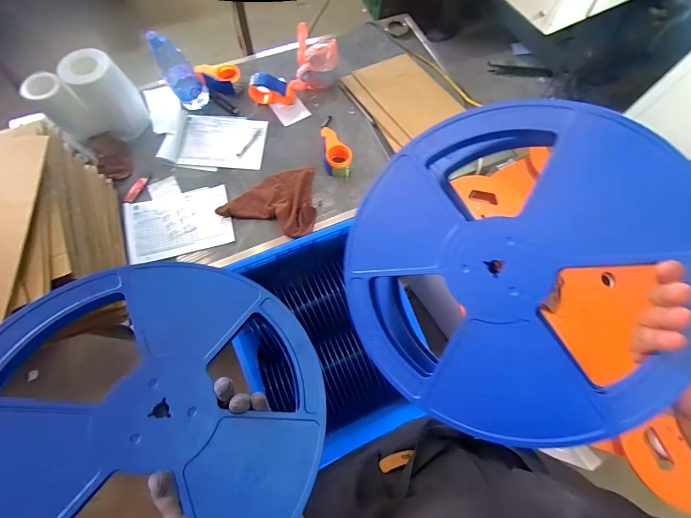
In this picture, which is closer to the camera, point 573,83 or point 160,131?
point 160,131

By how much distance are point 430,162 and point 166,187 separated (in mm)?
907

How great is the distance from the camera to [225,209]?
0.941m

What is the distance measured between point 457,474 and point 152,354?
1.218 feet

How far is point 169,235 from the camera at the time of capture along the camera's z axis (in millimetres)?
927

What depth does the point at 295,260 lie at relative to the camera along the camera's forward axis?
0.970 m

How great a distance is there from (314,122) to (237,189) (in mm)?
368

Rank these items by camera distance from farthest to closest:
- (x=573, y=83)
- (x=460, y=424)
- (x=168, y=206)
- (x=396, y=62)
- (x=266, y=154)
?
1. (x=573, y=83)
2. (x=396, y=62)
3. (x=266, y=154)
4. (x=168, y=206)
5. (x=460, y=424)

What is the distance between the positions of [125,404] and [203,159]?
2.898 feet

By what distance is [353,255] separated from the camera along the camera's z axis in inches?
14.75

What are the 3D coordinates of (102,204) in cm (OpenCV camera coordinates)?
(-65.9, -14.7, 84.9)

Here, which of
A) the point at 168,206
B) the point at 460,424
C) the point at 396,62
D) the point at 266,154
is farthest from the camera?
the point at 396,62

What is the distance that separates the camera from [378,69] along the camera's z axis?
116.0cm

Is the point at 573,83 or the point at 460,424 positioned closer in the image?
the point at 460,424

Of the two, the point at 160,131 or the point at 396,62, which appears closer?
the point at 160,131

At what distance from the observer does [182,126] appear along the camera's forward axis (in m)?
1.030

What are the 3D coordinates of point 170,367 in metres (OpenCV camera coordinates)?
(-0.179, 0.111, 0.322)

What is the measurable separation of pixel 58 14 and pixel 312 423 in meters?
1.853

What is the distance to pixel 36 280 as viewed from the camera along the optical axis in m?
0.601

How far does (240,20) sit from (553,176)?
4.937 ft

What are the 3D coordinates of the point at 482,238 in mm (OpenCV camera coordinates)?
(135, -20, 309)

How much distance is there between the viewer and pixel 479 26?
5.952 ft

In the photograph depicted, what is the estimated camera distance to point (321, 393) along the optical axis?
0.362 meters
